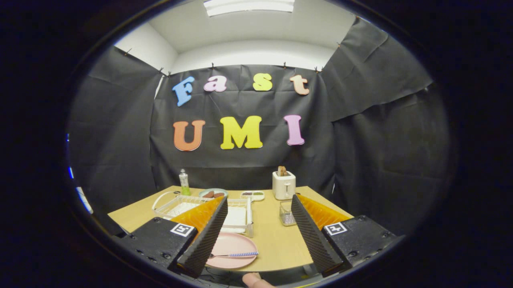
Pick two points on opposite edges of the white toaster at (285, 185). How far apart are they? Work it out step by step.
Actual span ≈ 14.1 cm
Opposite edges: (272, 185), (295, 185)
Span in the image = 295 − 272 = 23 px
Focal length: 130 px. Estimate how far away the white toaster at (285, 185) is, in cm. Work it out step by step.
Distance = focal length × actual span ÷ span in the image = 130 × 14.1 ÷ 23 = 79.7 cm
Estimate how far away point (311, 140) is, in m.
1.155
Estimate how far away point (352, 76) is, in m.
0.678
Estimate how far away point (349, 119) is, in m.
0.883
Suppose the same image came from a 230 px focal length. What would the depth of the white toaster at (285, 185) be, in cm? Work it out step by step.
Distance = focal length × actual span ÷ span in the image = 230 × 14.1 ÷ 23 = 141.0 cm
